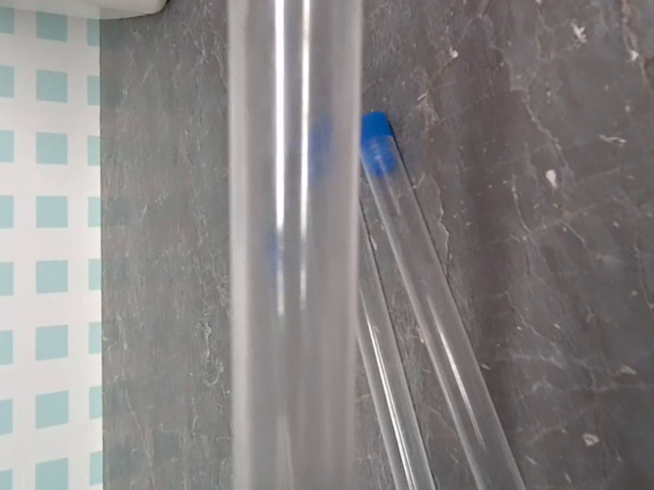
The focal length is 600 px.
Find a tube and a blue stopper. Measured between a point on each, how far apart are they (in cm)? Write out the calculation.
Tube: at (488, 451), depth ≈ 19.8 cm
Blue stopper: at (381, 161), depth ≈ 24.1 cm
Gap across the image ≈ 9.7 cm
Depth gap = 24.1 - 19.8 = 4.3 cm
Distance = sqrt(gap across the image^2 + depth gap^2) = sqrt(9.7^2 + 4.3^2) = 10.6 cm
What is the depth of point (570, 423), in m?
0.175
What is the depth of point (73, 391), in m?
0.596
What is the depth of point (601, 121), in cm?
16.8
